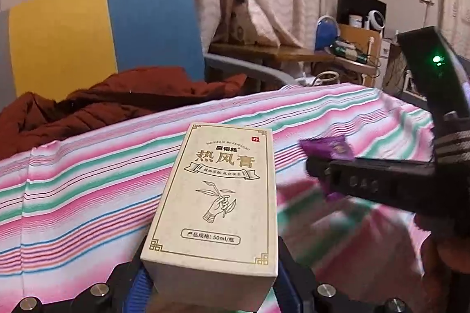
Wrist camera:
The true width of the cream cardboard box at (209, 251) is 50mm.
